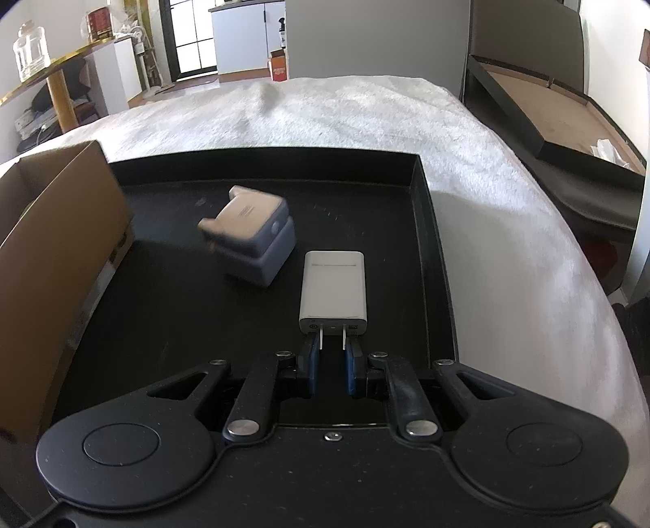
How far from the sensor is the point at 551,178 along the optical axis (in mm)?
298

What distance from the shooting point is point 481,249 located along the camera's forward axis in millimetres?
192

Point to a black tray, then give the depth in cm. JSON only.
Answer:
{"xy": [423, 228], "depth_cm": 19.0}

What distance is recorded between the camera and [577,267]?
17.3cm

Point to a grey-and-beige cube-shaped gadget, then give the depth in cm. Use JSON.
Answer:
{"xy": [250, 240], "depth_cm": 14.9}

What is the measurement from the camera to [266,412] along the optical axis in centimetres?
6.1

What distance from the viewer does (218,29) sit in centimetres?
173.2

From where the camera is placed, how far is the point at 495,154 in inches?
10.97

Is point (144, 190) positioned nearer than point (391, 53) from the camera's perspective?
Yes

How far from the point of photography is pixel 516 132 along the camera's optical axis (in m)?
0.368

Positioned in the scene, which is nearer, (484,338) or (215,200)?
(484,338)

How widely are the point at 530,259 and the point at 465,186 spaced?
94mm

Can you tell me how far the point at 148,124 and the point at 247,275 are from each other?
454 mm

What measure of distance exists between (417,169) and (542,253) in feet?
0.374

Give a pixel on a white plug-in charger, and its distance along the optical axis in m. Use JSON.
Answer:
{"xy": [334, 291], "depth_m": 0.130}

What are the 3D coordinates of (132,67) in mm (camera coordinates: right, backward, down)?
(-1795, -1800, -1766)

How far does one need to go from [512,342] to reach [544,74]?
703 millimetres

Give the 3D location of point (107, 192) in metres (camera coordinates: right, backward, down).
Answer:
(-0.149, -0.154, -0.048)

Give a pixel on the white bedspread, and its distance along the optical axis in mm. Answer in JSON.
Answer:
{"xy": [508, 195], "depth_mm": 233}

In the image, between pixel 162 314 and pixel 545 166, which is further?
pixel 545 166

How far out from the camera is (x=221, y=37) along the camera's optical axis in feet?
5.879
